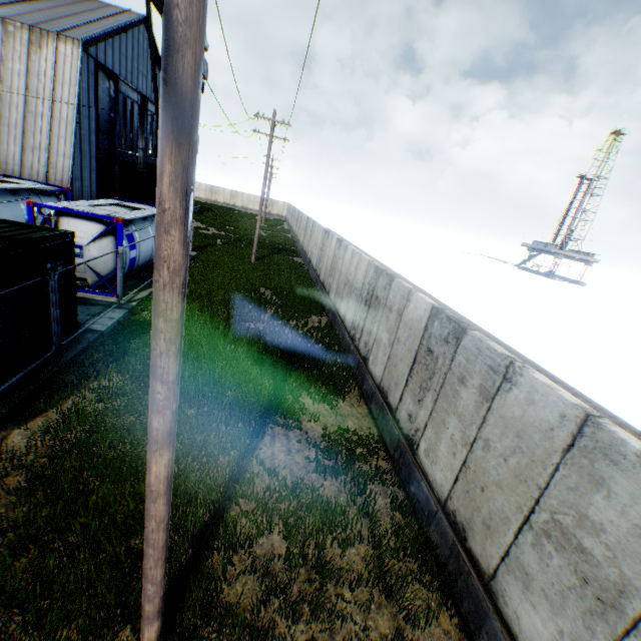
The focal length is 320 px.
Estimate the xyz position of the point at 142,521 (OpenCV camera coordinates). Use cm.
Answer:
(-268, 303, 483)

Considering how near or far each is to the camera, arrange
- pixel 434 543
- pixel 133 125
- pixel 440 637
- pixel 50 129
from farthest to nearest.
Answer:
1. pixel 133 125
2. pixel 50 129
3. pixel 434 543
4. pixel 440 637

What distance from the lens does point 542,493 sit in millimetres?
3891

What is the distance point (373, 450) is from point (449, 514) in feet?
8.41

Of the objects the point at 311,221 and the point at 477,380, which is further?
the point at 311,221

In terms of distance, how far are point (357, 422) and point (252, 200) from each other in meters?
66.6

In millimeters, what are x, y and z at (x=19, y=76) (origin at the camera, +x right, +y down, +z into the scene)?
(-19383, -15706, 20641)

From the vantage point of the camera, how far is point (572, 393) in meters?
14.1

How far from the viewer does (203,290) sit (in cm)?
1438

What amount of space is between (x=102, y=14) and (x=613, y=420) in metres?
43.3

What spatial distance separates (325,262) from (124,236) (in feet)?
34.0

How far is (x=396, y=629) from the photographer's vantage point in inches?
164

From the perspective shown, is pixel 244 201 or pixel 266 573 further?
pixel 244 201

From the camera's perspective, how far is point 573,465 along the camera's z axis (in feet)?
11.8

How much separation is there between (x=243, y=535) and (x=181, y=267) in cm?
474

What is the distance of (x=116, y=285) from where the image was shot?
13.7 metres

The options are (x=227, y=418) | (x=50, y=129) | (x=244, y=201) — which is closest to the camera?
(x=227, y=418)

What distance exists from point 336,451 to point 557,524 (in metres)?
4.29

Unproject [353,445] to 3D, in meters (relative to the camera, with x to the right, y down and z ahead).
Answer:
(0.80, 3.08, 7.91)

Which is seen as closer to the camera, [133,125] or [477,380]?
[477,380]

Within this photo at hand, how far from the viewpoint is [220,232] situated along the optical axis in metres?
34.5

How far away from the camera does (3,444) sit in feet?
18.0

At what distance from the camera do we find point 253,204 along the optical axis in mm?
67625
